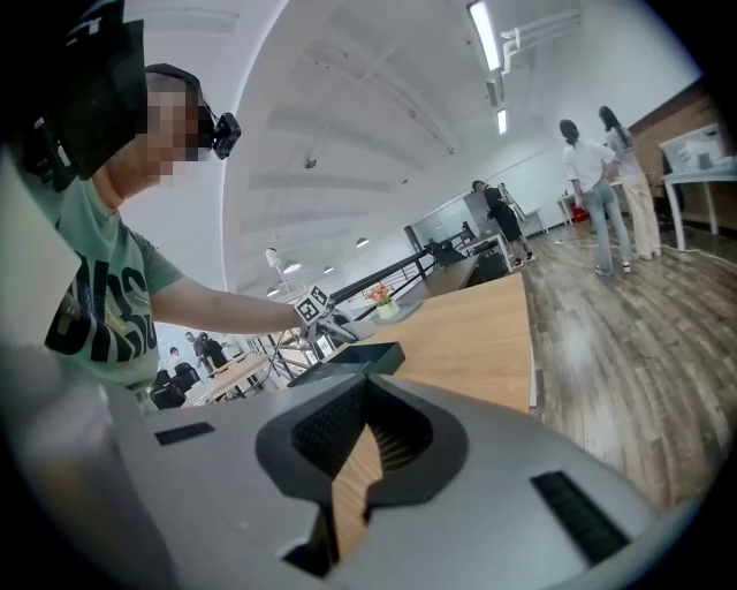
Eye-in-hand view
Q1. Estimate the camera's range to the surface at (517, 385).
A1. about 8.4 in

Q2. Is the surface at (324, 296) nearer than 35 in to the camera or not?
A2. yep

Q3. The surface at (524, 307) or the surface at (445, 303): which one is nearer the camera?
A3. the surface at (524, 307)

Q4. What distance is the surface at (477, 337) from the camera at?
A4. about 15.9 in

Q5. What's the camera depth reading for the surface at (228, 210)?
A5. about 49.3 in

